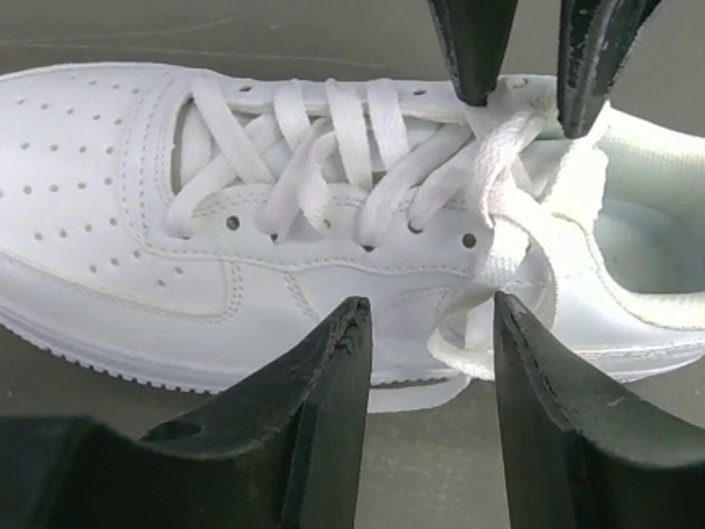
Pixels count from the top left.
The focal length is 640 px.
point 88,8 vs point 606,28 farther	Point 88,8.
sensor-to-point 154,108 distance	7.4 in.
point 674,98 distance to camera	11.9 in.
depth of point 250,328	7.7 in.
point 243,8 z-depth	10.9 in.
